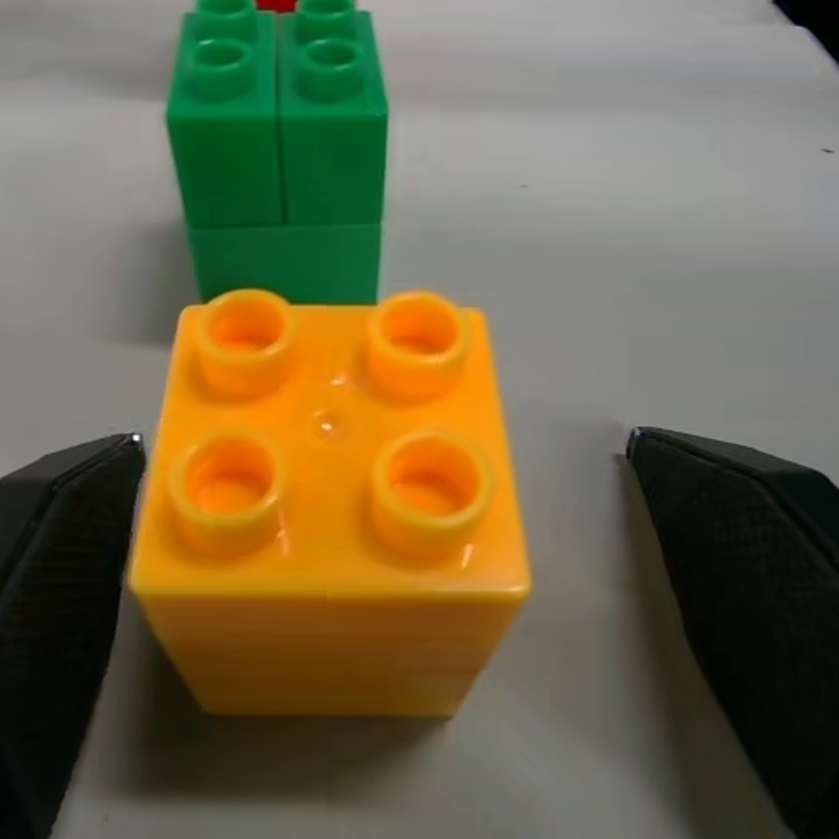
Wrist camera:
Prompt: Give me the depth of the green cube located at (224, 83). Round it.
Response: ~9 cm.

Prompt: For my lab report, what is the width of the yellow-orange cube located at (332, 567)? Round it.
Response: ~4 cm.

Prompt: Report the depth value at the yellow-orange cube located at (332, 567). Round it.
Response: ~6 cm.

